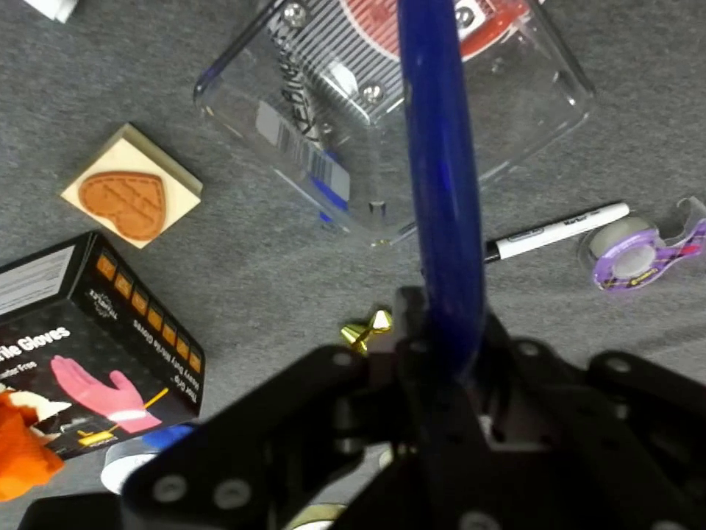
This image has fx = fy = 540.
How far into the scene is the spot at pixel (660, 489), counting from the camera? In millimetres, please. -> 75
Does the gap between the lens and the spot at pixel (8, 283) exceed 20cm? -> yes
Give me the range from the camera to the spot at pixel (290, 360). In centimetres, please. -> 42.5
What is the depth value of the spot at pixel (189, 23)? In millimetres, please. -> 249
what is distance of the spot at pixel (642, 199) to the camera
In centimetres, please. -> 36.0
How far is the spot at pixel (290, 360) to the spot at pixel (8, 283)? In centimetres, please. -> 19.9
